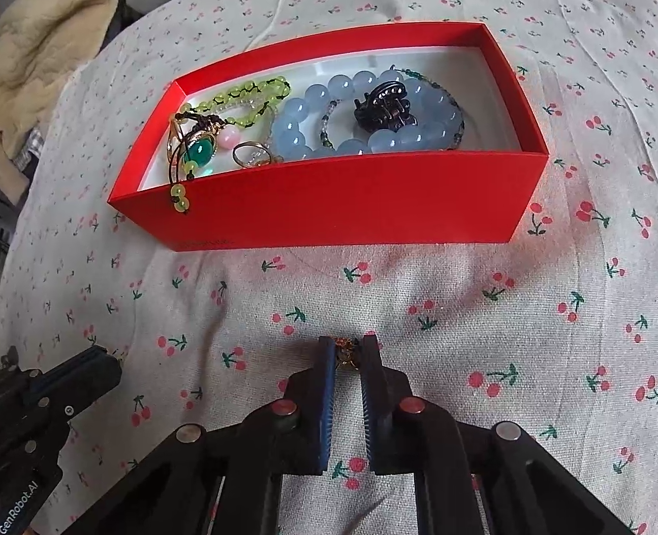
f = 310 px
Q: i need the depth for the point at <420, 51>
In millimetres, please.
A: 122 millimetres
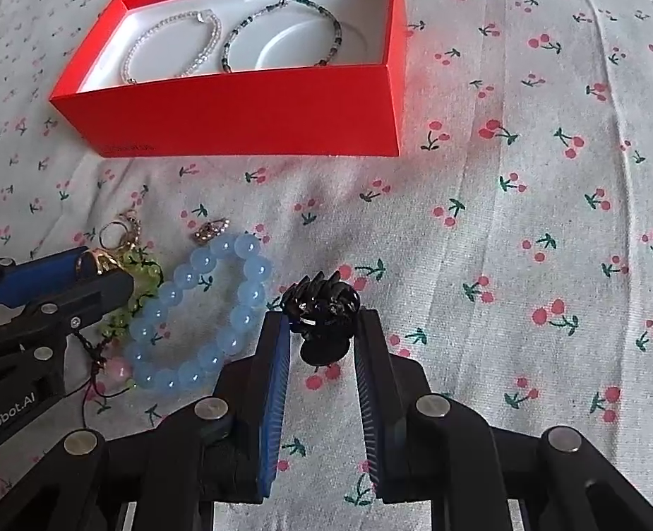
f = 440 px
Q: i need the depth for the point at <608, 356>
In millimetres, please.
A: 140 millimetres
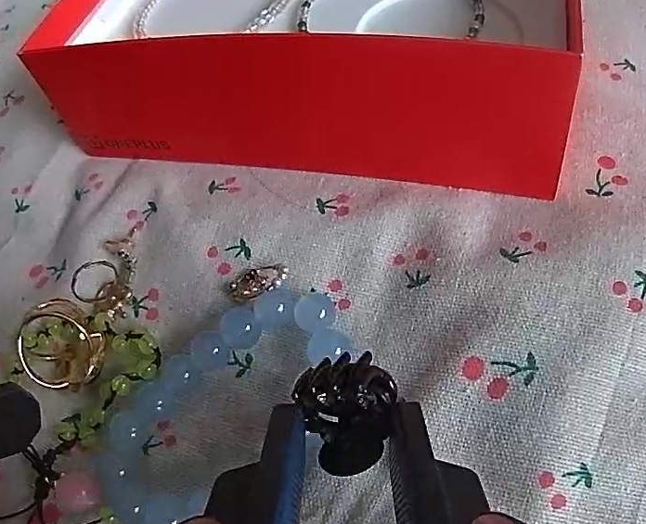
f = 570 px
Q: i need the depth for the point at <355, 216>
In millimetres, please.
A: 174 millimetres
